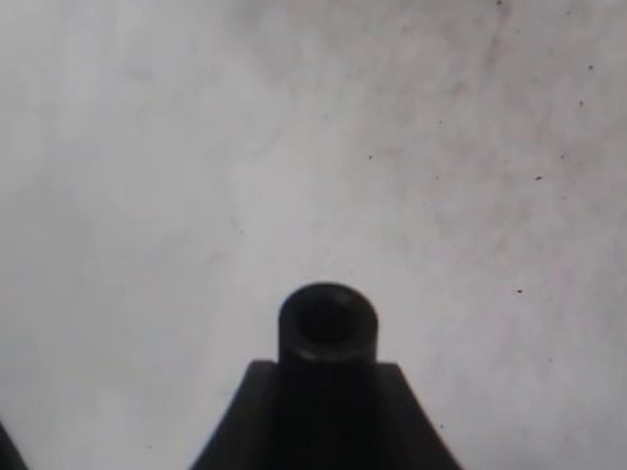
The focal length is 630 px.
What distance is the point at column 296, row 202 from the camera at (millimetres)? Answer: Approximately 262mm.
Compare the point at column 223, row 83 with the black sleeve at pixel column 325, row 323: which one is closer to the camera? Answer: The black sleeve at pixel column 325, row 323.
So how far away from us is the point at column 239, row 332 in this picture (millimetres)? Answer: Approximately 251mm.
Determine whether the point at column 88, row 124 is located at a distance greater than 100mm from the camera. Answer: Yes.
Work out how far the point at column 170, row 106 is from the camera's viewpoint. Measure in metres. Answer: Approximately 0.276m.
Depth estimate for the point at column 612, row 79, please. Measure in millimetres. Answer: Approximately 241mm.
